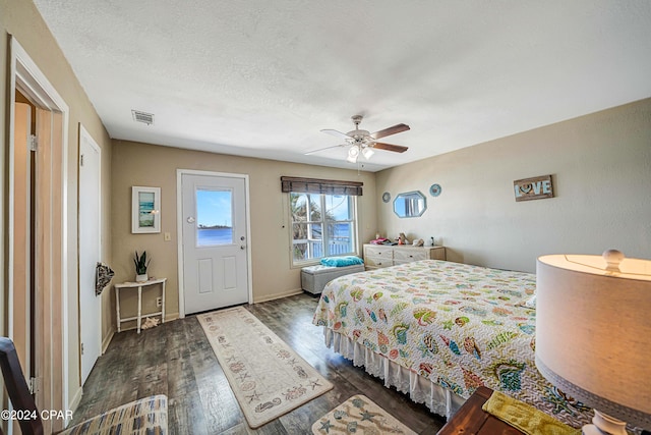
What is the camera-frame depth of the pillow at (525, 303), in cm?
168.1
